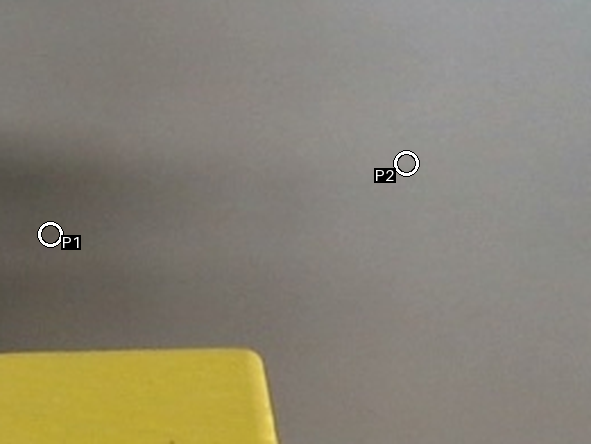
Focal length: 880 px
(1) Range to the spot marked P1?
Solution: 43 cm
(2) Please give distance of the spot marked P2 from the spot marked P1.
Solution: 18 cm
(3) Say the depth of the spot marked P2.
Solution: 42 cm
